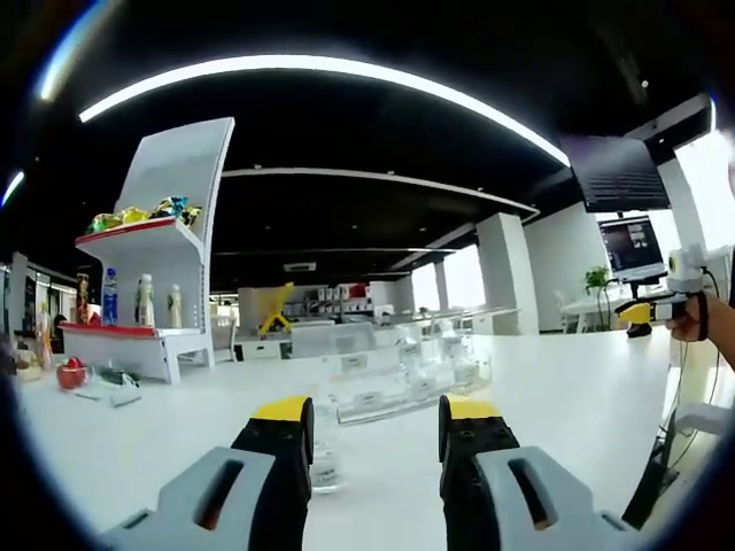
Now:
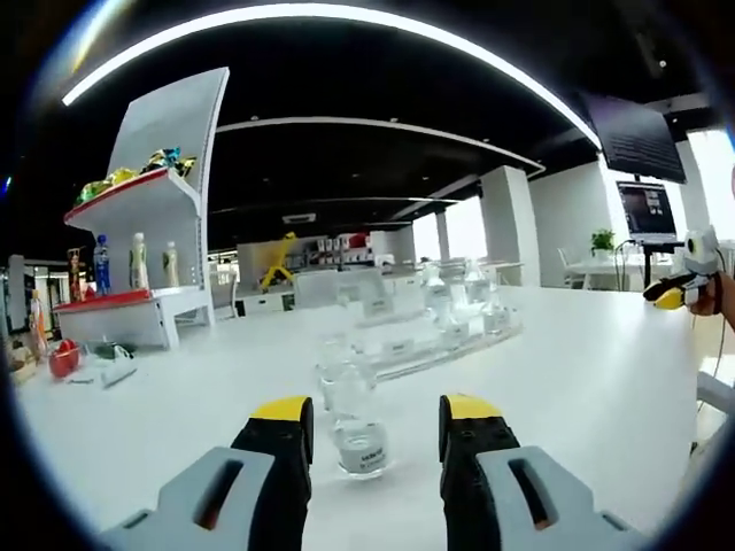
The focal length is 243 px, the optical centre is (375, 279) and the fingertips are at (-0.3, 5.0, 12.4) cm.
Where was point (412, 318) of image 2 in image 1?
[389, 372]
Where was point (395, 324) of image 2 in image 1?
[375, 376]
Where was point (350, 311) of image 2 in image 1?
[345, 360]
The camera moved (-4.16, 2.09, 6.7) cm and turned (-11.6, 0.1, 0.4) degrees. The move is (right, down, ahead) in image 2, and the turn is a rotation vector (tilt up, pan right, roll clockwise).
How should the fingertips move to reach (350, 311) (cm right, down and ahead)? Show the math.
Match in image 1: (345, 360)
Lens distortion: too large to triangulate
Estimated depth: about 38.3 cm
Right of the camera = (x - centre x) * depth / focal length = (350 - 375) * 38.3 / 243 = -3.9 cm
Down from the camera = (y - centre y) * depth / focal length = (311 - 279) * 38.3 / 243 = 5.0 cm
Offset = (right, down, depth) - fingertips = (-3.9, 5.0, 38.3) - (-0.3, 5.0, 12.4) = (-3.6, 0.0, 25.9) cm
Is that point where the fingertips would close? no
